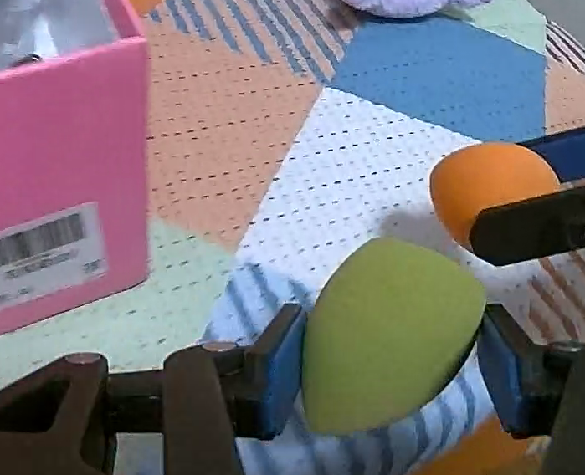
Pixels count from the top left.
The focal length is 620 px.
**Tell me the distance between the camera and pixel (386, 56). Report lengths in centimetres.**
Roughly 35.0 centimeters.

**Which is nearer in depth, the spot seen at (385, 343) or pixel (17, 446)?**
Pixel (17, 446).

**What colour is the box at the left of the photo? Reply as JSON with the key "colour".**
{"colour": "pink"}

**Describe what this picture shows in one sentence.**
A black gripper holds a rounded green object above a colourful patterned cloth, with a pink box on the left and an orange object beside another dark gripper part on the right.

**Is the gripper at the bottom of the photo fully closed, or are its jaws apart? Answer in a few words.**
Jaws apart, around an object

